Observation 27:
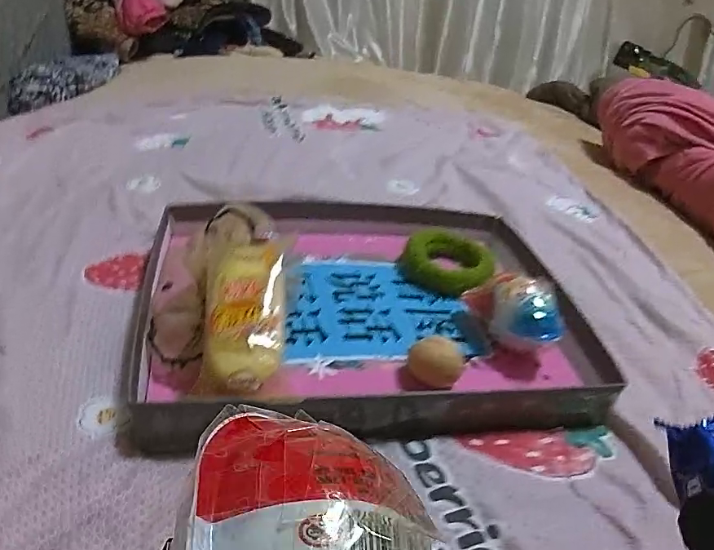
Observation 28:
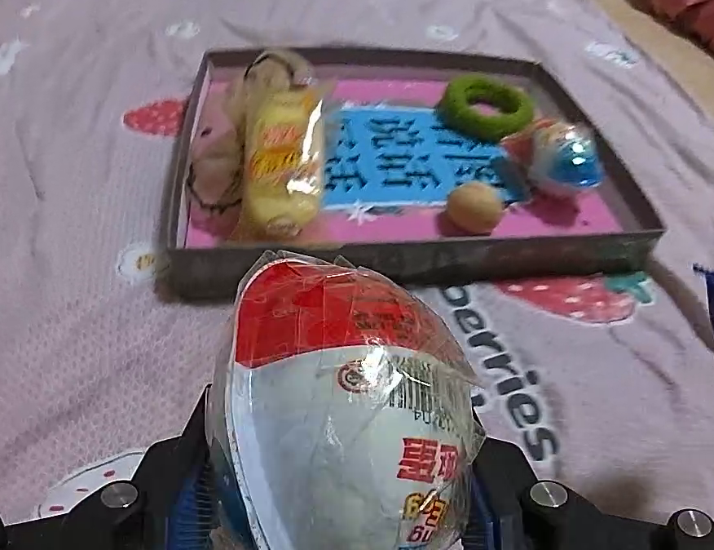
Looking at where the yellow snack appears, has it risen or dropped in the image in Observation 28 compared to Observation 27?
risen
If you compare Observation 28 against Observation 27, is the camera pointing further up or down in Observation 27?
up
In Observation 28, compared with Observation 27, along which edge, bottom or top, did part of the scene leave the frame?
top
